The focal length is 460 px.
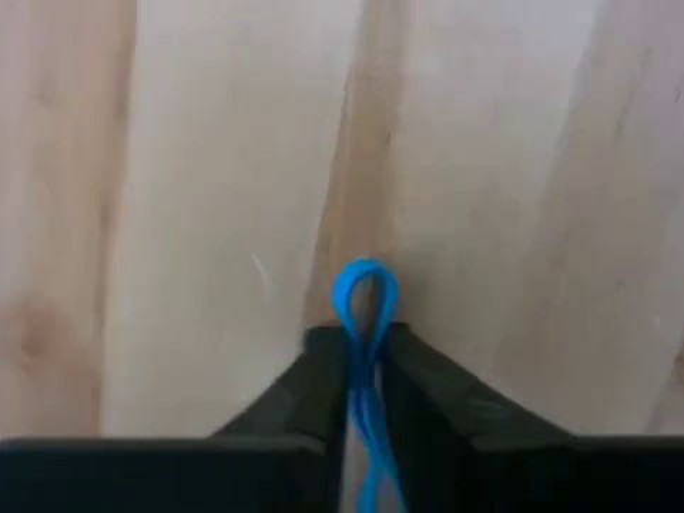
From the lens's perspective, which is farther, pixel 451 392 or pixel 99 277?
pixel 99 277

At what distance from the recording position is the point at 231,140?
96mm

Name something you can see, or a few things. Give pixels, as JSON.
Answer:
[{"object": "blue band", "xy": [364, 335]}]

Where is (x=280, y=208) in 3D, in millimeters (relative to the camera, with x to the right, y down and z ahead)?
(-14, -10, 100)

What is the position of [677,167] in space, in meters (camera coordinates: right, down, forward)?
(0.073, -0.019, 0.102)

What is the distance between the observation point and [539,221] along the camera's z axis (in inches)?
4.10

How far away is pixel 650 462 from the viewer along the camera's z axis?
3.6cm

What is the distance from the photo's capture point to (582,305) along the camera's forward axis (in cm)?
11.0

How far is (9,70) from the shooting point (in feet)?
0.30

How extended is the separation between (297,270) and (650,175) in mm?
80

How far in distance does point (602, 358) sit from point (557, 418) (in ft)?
0.06

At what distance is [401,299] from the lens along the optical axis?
107 mm

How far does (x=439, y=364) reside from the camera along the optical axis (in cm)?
8.3

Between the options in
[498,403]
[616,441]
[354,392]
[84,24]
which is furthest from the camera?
[354,392]

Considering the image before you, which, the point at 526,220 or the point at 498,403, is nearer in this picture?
the point at 498,403

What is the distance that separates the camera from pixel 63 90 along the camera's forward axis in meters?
0.09

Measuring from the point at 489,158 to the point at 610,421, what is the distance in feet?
0.25
